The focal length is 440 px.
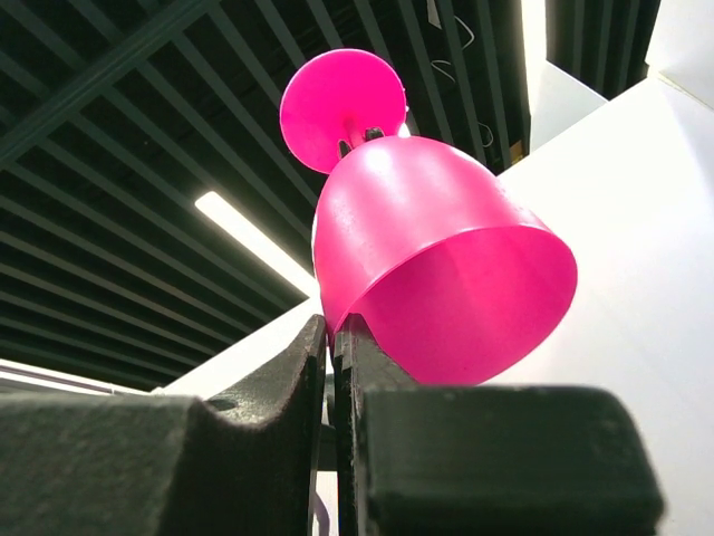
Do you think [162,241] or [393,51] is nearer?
[393,51]

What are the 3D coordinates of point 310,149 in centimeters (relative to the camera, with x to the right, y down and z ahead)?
(-2.7, -7.2, 25.6)

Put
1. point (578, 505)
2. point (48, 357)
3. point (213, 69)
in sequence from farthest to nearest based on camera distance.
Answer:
point (48, 357) > point (213, 69) > point (578, 505)

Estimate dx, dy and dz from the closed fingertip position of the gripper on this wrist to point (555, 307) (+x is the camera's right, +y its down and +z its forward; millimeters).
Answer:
(85, -3, 21)

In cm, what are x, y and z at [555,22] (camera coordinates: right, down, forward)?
(108.8, -137.5, 239.6)

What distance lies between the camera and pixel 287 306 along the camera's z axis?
124.46 inches

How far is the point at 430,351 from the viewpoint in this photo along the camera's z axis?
0.183 metres

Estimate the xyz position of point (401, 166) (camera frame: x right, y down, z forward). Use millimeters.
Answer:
(14, -35, 145)

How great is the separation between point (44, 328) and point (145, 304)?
0.505 meters

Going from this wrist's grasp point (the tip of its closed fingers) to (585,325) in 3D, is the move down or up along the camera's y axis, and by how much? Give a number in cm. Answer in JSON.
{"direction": "down", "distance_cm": 5.6}

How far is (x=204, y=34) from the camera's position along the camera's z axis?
160.2cm

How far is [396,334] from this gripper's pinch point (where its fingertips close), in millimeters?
46

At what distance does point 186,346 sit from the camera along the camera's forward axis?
3.127 m

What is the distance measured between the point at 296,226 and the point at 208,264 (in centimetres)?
56.9

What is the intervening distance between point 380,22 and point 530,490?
2.184m

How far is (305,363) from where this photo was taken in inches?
3.84

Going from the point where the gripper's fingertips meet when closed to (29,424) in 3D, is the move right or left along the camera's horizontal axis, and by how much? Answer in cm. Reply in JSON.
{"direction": "left", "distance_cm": 1.6}

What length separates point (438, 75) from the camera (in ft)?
7.435

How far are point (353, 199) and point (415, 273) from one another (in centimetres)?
7.0

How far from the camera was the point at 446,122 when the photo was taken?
7.982ft

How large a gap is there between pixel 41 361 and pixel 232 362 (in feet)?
7.432

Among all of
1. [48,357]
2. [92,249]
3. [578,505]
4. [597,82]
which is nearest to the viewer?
[578,505]

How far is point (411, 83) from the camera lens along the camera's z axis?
2223mm

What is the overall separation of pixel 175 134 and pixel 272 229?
0.835 meters

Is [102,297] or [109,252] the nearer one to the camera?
[109,252]

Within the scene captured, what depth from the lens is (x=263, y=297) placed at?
307.1 cm

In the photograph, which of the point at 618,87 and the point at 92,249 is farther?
the point at 618,87
